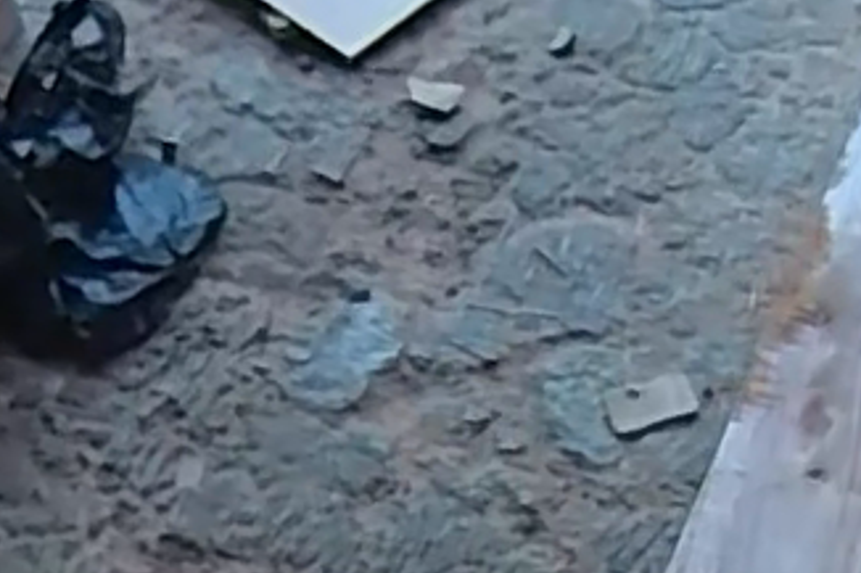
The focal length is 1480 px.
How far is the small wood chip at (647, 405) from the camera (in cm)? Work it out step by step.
Endpoints: (605, 419), (697, 388)
Real size ≈ 5.1 cm
Size in pixels = √((697 - 605)² + (419 - 388)²) = 97 px
Distance from the camera = focal length · real size / size in pixels = 1480 · 5.1 / 97 = 77.8 cm
